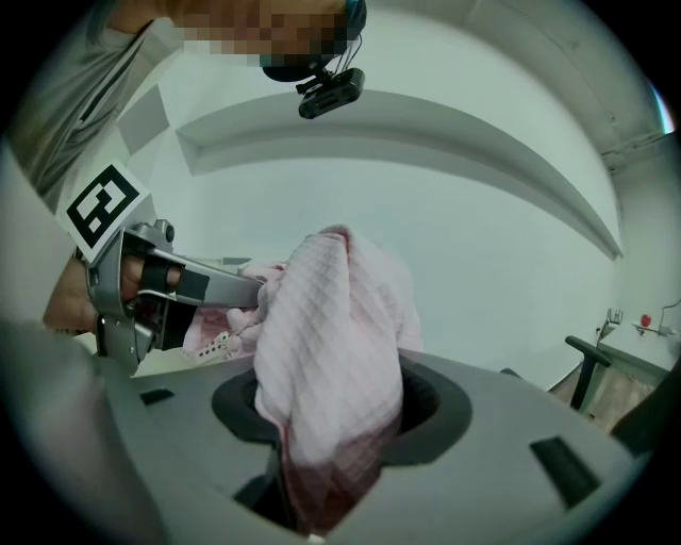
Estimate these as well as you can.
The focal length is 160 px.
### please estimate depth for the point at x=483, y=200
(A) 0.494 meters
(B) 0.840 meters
(A) 0.494 meters

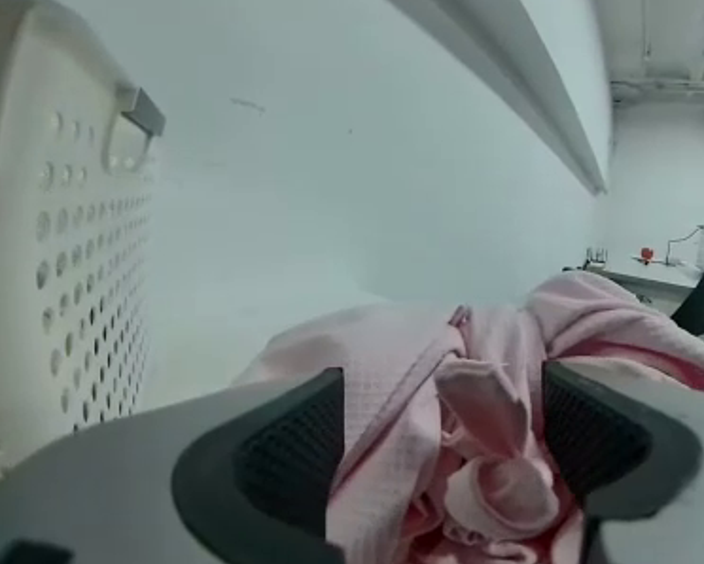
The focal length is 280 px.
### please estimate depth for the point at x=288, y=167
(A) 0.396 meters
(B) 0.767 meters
(A) 0.396 meters

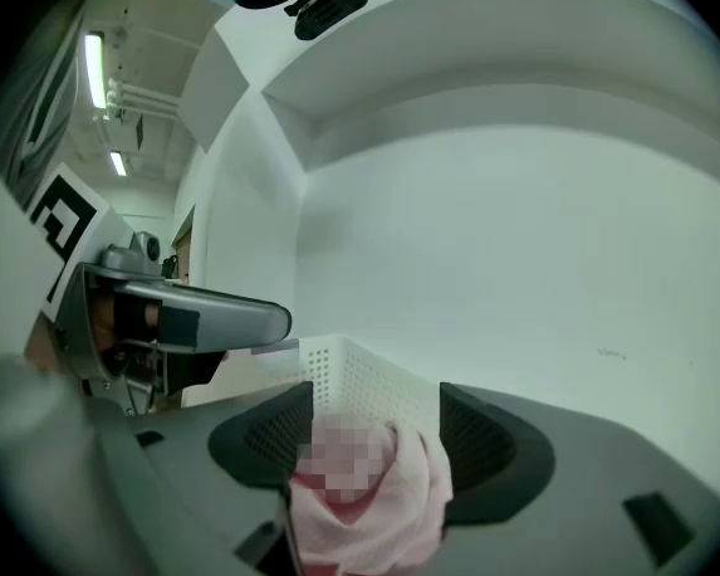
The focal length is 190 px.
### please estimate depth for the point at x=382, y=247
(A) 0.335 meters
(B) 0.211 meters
(A) 0.335 meters

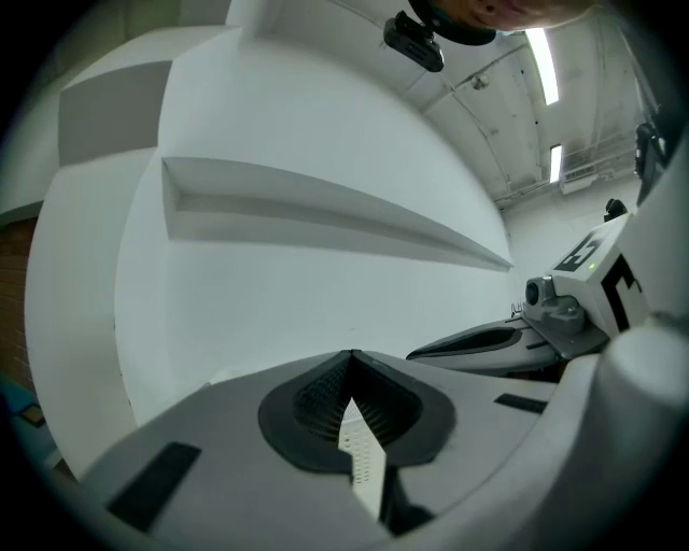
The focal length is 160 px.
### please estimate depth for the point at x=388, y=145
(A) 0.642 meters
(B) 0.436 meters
(A) 0.642 meters

